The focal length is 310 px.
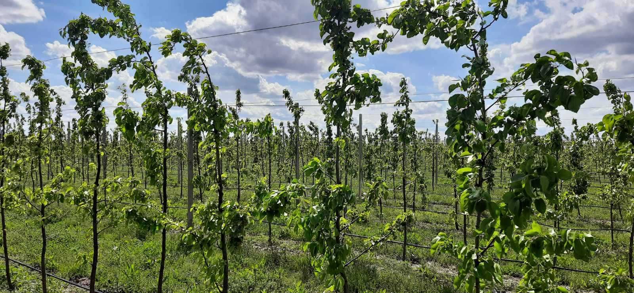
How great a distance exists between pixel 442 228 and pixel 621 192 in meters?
6.16

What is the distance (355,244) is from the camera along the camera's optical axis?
9320 mm

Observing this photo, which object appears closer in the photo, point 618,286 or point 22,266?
point 618,286

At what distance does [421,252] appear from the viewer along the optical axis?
30.2ft

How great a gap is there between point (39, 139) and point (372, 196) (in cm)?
525

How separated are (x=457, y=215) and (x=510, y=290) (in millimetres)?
5302

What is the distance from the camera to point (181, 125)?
15945 mm

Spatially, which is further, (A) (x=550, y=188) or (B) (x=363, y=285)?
(B) (x=363, y=285)

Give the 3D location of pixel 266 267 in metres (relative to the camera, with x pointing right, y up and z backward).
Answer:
(-1.28, -3.03, -7.70)

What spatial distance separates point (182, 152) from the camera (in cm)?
1722

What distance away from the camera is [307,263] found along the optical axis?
7.78 metres

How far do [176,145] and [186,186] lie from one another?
11.9m

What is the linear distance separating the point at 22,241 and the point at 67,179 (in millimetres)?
7755

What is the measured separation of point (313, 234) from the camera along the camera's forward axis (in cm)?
245

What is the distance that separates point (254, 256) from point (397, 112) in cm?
575

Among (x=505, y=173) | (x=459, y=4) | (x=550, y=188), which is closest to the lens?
(x=550, y=188)

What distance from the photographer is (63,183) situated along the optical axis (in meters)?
4.11

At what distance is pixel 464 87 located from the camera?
195 centimetres

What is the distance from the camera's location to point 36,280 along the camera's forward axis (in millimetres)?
6633

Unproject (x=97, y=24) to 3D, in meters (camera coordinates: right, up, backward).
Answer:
(-2.51, 1.40, -3.50)

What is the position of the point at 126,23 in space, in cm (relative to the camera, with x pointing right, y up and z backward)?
(-220, 141, -354)

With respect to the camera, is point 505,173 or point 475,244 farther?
point 505,173

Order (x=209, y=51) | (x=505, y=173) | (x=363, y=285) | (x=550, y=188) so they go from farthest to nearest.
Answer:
(x=505, y=173)
(x=363, y=285)
(x=209, y=51)
(x=550, y=188)
